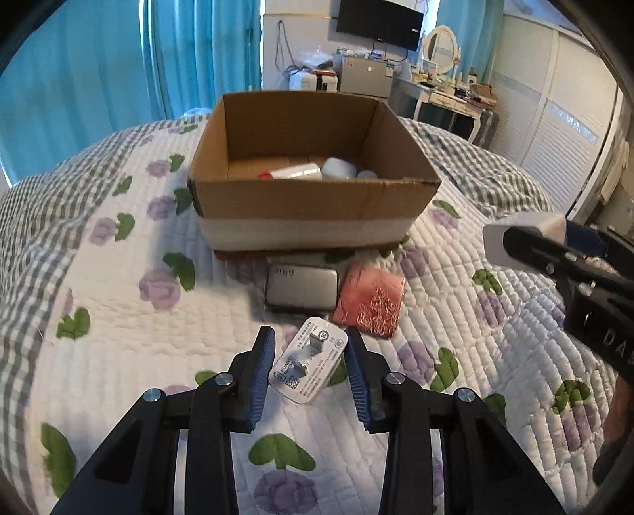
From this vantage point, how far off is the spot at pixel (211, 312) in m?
0.209 m
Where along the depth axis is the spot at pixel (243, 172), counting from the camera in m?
0.306 m
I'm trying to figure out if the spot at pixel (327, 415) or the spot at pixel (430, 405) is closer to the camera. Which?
the spot at pixel (430, 405)
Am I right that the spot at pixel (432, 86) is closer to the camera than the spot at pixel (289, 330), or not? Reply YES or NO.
NO
